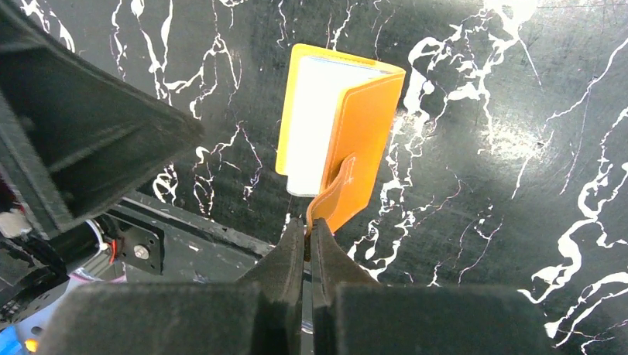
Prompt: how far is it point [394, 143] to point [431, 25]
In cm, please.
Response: 8.1 cm

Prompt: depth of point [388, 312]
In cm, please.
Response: 3.1 cm

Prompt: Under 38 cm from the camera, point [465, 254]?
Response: Yep

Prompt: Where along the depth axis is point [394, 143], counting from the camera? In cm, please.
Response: 24.9 cm

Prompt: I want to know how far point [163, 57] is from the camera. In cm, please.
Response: 27.1 cm

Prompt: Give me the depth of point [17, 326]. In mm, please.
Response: 588 mm

